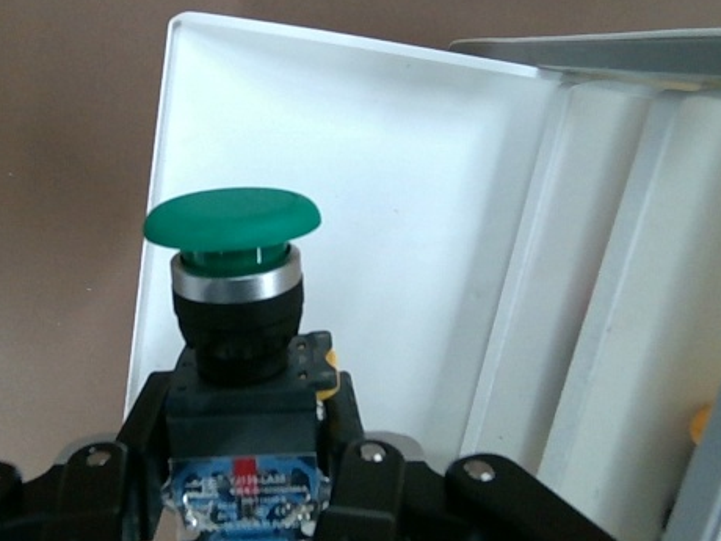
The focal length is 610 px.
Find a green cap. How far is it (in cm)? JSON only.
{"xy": [228, 232], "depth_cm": 12.7}
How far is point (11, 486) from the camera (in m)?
0.11
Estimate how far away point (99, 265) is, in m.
0.42
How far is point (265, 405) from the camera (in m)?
0.13
